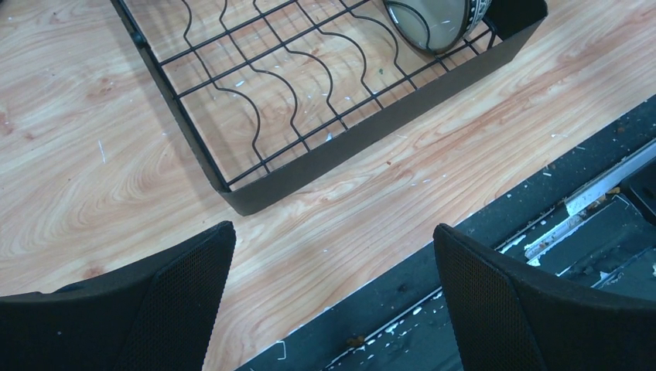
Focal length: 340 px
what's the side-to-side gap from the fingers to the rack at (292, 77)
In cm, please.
left by 4.1
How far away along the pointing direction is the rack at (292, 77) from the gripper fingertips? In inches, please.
7.8
